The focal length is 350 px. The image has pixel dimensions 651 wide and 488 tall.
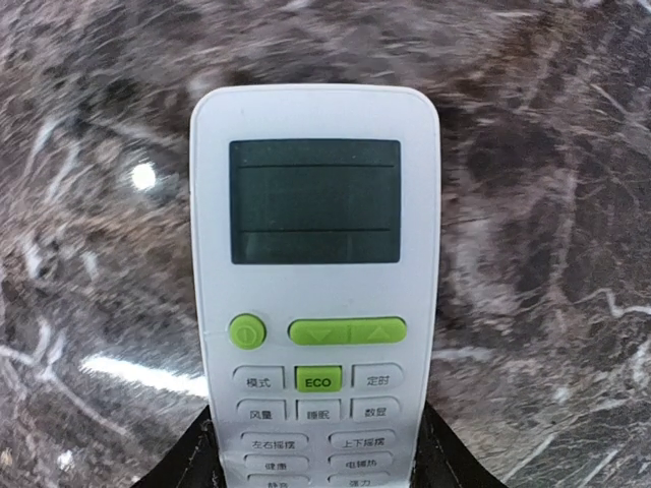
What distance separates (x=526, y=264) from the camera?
90 millimetres

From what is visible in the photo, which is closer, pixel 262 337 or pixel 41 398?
pixel 262 337

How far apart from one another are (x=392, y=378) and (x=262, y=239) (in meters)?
0.04

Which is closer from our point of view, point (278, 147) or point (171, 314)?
point (278, 147)

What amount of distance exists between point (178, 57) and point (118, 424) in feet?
0.43

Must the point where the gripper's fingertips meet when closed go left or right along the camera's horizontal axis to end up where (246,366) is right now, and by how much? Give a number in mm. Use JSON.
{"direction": "left", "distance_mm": 17}

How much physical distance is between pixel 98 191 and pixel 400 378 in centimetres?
10.2

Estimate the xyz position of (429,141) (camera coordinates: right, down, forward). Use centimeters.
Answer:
(2.5, -2.3, 7.2)

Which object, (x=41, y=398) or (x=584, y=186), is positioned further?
(x=41, y=398)

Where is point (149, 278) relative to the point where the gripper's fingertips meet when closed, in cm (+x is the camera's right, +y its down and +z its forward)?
(-5.1, -4.2, 0.3)

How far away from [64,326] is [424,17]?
0.15 meters

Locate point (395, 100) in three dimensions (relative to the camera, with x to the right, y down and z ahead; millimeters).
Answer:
(17, -32, 71)

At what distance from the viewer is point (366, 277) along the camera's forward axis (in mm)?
75

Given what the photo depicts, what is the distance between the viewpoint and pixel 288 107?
0.231ft

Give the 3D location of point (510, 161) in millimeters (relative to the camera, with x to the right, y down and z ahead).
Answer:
(54, -23, 86)

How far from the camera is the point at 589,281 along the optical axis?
8.9cm

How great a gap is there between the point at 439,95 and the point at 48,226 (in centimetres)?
13.1

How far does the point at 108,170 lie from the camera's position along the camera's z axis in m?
0.09

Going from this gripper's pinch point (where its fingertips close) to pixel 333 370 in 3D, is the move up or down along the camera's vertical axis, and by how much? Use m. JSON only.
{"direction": "up", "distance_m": 0.023}

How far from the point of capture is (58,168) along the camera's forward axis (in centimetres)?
9.3

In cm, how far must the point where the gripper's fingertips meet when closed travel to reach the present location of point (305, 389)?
2.3

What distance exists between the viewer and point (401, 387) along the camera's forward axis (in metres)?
0.08

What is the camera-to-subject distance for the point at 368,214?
0.241ft

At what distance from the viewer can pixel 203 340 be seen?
0.08 m

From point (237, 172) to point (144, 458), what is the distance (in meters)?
0.12
